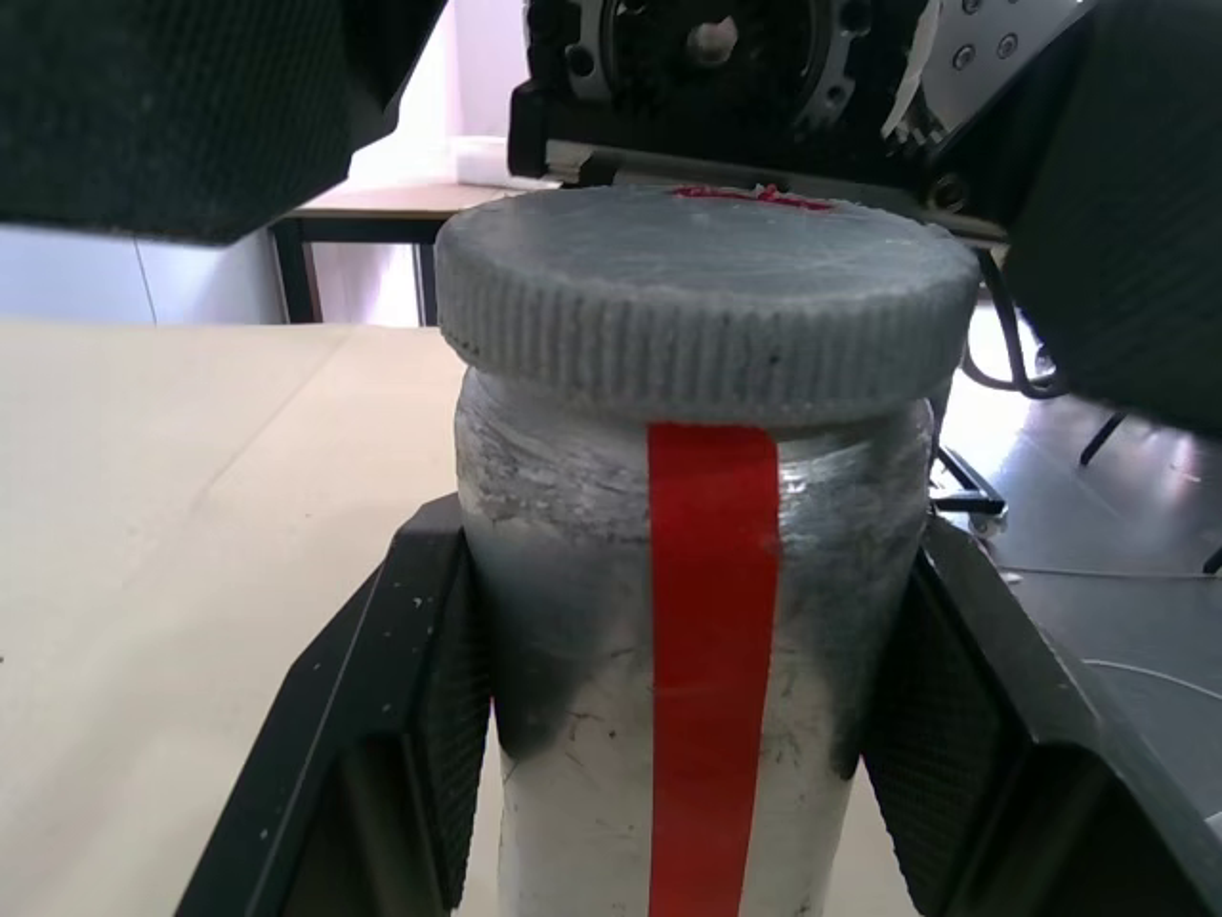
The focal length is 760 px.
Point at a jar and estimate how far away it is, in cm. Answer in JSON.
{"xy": [667, 652], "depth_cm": 6.4}
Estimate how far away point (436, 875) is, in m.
0.067
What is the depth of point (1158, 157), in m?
0.067
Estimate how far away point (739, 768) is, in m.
0.070
